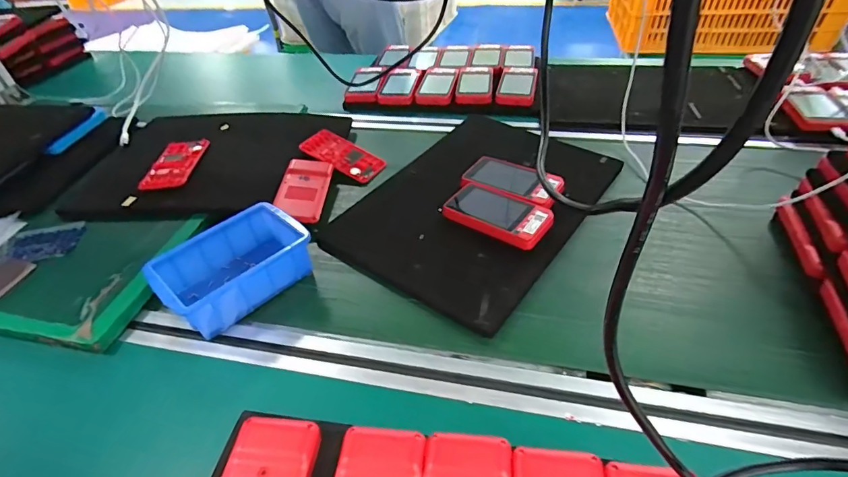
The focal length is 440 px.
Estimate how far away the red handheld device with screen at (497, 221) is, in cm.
52.3
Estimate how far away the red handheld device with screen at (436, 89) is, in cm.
79.7
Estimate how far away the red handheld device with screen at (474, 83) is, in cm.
79.2
